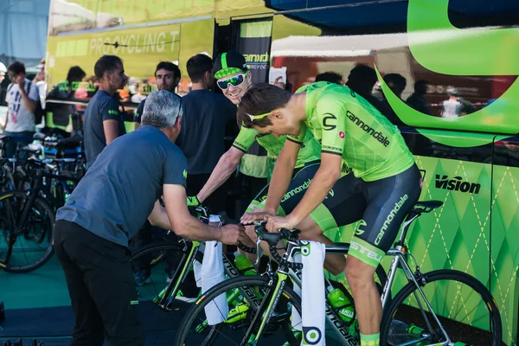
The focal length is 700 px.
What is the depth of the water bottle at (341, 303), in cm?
433.2
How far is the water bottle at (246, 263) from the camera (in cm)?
483.6
